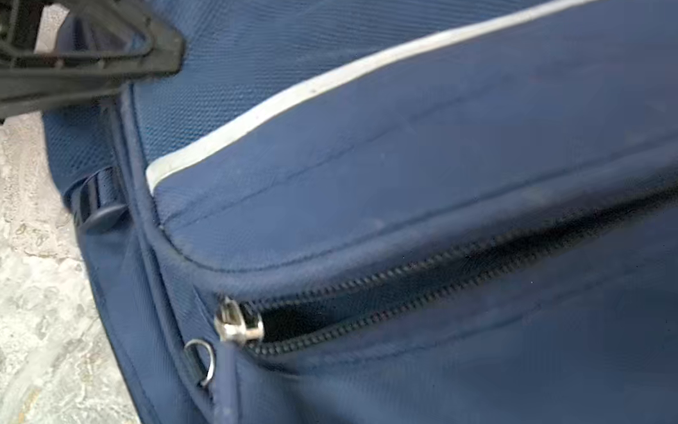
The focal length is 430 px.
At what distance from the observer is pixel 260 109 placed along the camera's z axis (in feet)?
0.444

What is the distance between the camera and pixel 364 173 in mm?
107

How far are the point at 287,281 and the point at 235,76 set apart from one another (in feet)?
0.278

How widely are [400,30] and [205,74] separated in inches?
2.67

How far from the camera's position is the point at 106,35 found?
0.543 ft

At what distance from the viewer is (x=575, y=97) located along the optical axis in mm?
113

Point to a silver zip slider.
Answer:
[238,321]

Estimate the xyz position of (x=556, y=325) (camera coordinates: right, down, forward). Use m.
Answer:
(0.044, 0.023, 0.108)

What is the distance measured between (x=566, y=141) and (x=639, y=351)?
0.146 feet

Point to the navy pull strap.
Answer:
(226,411)

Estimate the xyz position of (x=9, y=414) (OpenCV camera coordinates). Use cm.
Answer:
(-18.0, 10.6, 20.1)

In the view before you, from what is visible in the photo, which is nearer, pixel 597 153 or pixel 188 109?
pixel 597 153

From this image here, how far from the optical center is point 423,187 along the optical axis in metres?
0.103

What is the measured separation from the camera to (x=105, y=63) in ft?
0.473

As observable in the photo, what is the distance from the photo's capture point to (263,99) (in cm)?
14.3

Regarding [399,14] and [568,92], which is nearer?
[568,92]

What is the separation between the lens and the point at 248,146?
12.0cm

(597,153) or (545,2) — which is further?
(545,2)

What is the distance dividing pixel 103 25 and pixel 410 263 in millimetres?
149
